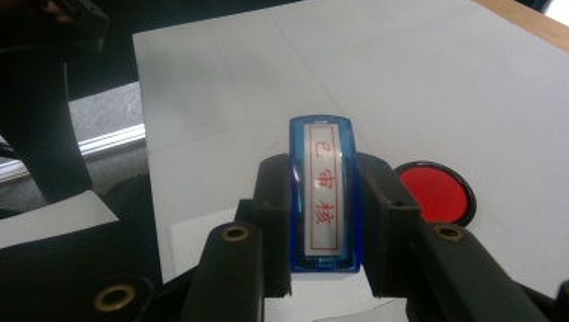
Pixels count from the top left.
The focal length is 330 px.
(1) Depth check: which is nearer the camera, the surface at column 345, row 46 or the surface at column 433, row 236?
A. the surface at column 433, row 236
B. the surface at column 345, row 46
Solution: A
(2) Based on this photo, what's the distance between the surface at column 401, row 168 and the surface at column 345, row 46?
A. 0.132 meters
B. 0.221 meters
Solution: B
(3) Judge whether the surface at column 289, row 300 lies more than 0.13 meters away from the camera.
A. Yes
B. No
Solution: A
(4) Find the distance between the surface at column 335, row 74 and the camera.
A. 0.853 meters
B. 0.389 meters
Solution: B
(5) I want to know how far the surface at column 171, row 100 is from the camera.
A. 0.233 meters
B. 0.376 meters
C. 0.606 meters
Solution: B
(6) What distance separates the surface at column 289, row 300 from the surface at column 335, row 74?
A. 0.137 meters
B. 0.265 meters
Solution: B
